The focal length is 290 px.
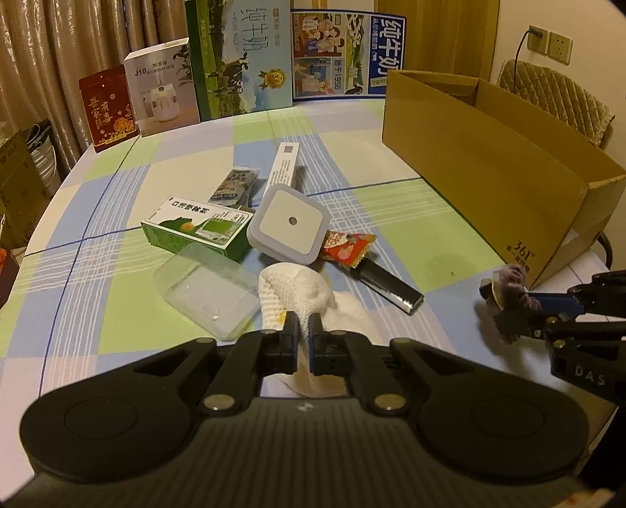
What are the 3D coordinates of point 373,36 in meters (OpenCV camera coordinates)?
(0.156, -0.487, 0.530)

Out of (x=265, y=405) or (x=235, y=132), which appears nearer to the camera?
(x=265, y=405)

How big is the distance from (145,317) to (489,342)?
303 millimetres

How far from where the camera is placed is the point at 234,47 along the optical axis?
459 mm

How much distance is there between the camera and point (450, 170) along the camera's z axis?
0.320 m

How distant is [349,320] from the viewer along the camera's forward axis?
0.165m

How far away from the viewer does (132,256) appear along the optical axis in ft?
0.940

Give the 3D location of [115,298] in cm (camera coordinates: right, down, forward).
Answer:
(-19.0, 5.0, 24.6)

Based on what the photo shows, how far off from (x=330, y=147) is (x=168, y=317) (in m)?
0.351

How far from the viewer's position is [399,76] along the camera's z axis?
35.0 centimetres

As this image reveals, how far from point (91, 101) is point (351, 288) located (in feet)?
1.990

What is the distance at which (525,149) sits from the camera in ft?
0.656

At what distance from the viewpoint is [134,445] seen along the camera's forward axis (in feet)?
0.132

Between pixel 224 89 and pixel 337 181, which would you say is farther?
pixel 224 89

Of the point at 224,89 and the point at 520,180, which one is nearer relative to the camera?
the point at 520,180

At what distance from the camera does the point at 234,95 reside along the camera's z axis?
535 mm

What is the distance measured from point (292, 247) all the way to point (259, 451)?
8.16 inches
